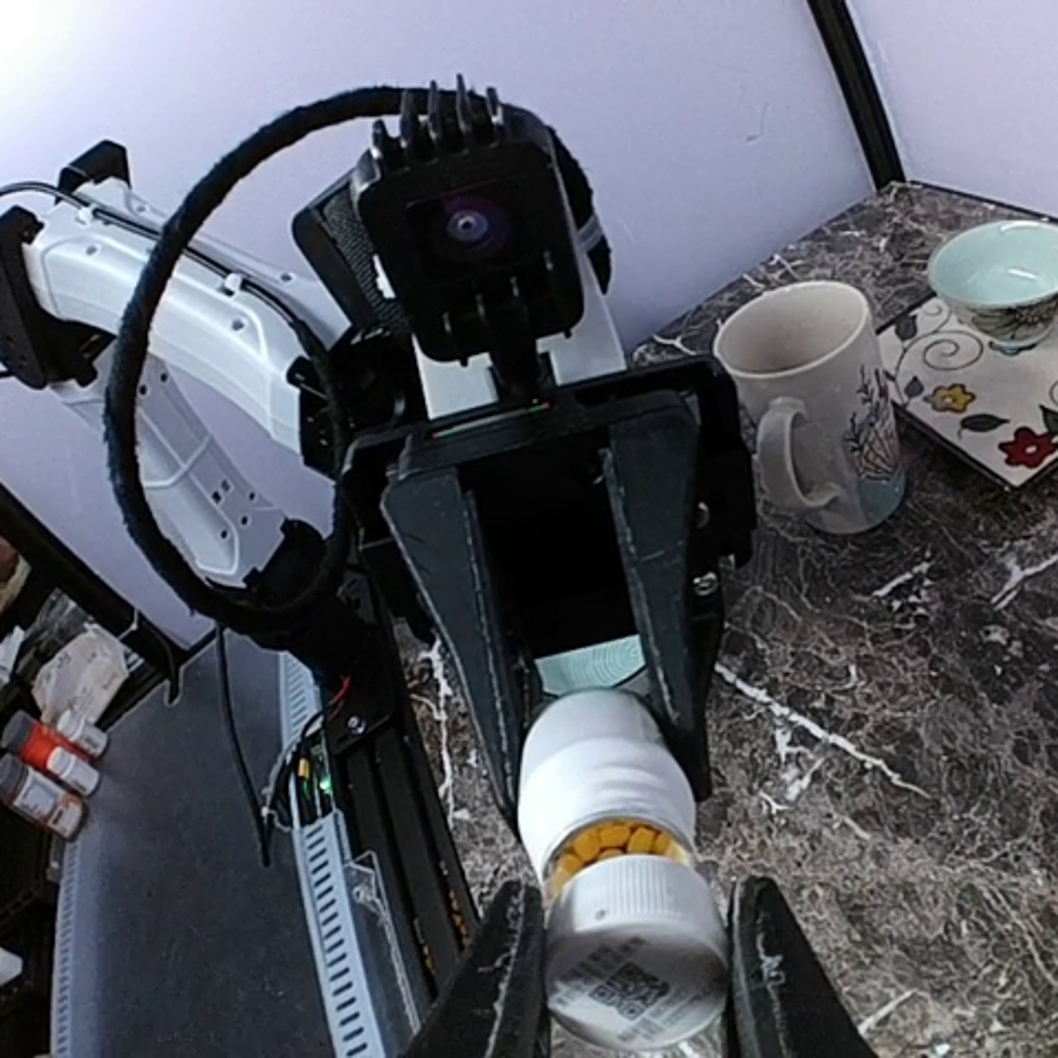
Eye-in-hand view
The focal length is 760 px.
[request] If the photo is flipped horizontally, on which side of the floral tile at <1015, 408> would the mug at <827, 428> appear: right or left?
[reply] Right.
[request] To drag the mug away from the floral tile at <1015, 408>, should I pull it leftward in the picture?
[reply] Yes.
